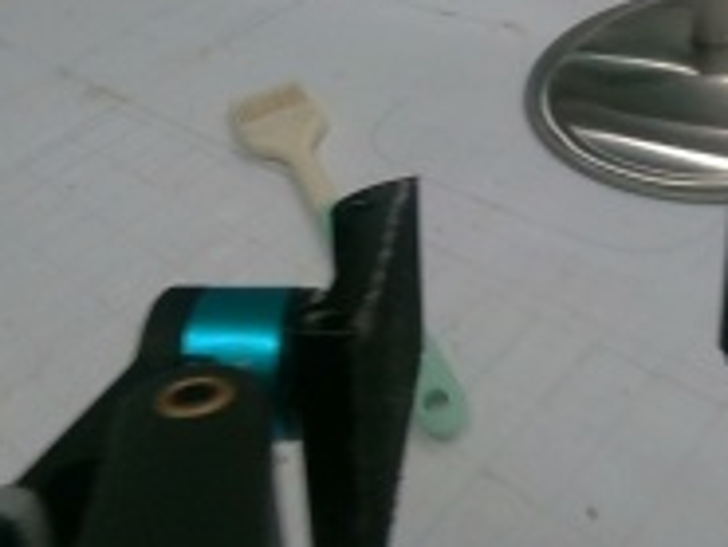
What distance is pixel (639,537) from the camera at? No need to be exact. Write numbers in words.
nineteen centimetres
How long would a straight line from the brush located at (297,147) to pixel (285,9) be? No need to be exact. Write numbers in words.
fourteen centimetres
Given pixel (92,104) and the brush located at (297,147), return the one farther from the camera.
pixel (92,104)
Can you estimate how far pixel (639,537) is from pixel (37,497)? No need to be exact. Write numbers in words.
fifteen centimetres
Which object lies further away from the lens, pixel (651,100) or pixel (489,352)?
pixel (651,100)
Okay, how far behind pixel (273,175) does pixel (285,9) sit? No need to be exact. Write numbers in words.
eleven centimetres
